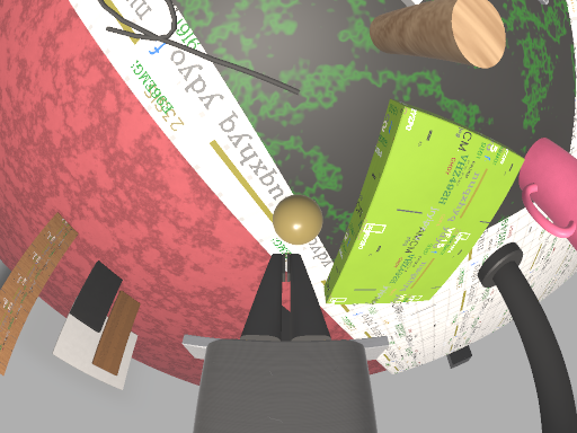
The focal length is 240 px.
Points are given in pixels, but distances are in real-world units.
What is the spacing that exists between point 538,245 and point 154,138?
1256 millimetres

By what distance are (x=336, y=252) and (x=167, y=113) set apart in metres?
0.202

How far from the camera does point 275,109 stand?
0.153 meters

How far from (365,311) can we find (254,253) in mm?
1020

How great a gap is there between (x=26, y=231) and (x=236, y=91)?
257.2cm

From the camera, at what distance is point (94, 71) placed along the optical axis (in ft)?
2.084

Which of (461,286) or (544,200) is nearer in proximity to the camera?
(544,200)

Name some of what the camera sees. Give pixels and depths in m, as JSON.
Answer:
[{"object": "box", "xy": [419, 208], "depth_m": 0.175}, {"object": "ball", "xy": [298, 219], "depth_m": 0.168}, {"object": "mug", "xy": [547, 188], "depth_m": 0.137}, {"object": "cylinder", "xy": [443, 32], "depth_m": 0.054}]

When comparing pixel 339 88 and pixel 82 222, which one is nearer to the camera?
pixel 339 88

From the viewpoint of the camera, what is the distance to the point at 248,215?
8.29 inches

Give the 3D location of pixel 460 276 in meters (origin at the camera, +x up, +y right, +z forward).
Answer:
(-0.093, 0.264, 0.291)

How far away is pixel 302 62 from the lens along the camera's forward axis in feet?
0.433

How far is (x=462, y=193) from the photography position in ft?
0.544

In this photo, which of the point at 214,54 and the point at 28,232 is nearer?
the point at 214,54

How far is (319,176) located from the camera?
186mm

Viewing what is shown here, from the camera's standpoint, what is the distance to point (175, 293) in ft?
5.197

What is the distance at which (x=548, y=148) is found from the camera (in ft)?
0.445

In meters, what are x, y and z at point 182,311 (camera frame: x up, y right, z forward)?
(-0.804, -0.899, 1.761)
